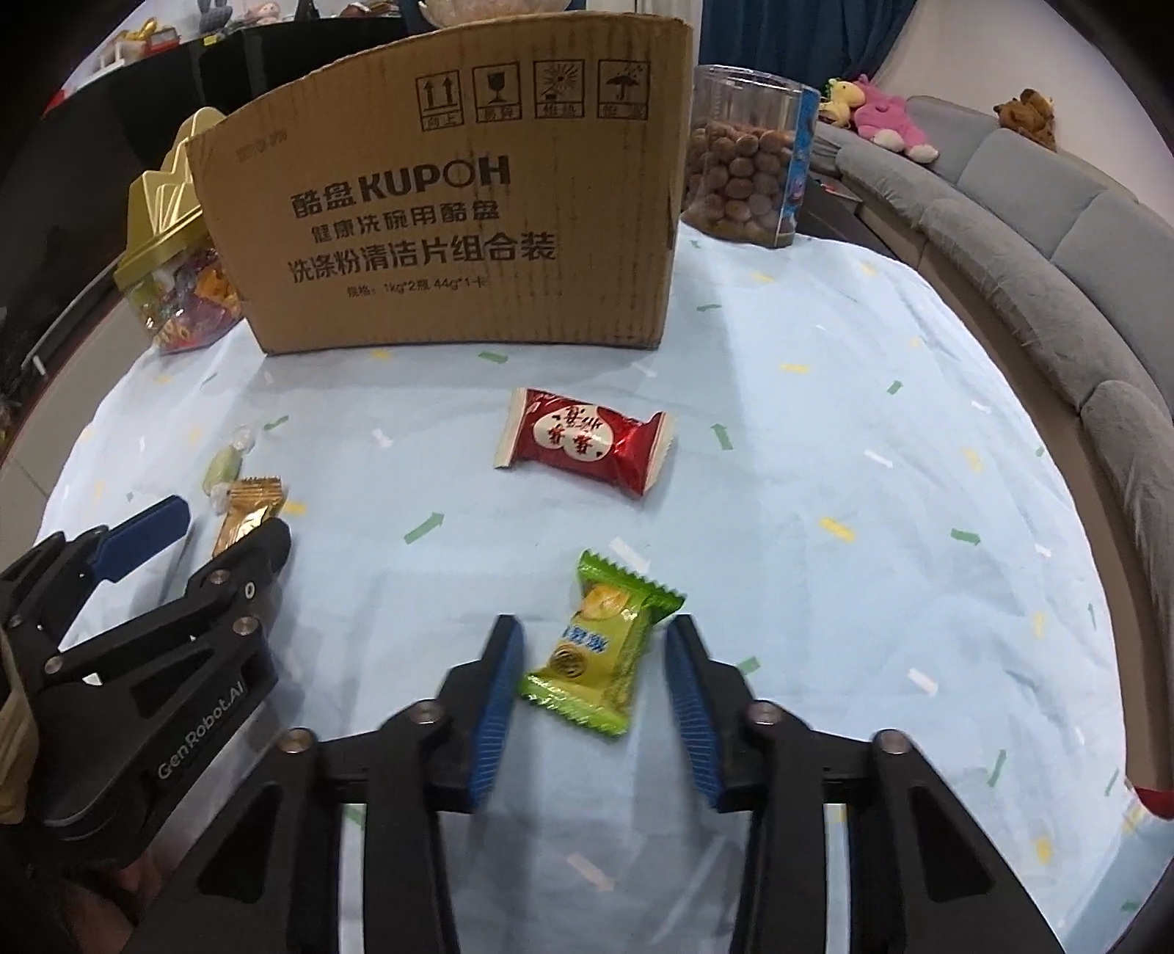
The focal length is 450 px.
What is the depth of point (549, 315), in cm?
18.8
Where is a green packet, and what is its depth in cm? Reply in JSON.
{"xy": [585, 680], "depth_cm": 11.0}
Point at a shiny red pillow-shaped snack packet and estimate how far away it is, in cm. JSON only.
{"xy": [560, 432], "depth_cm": 14.9}
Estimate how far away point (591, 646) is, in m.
0.11
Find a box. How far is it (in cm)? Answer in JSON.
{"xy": [478, 180], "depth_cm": 13.4}
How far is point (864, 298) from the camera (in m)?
0.25
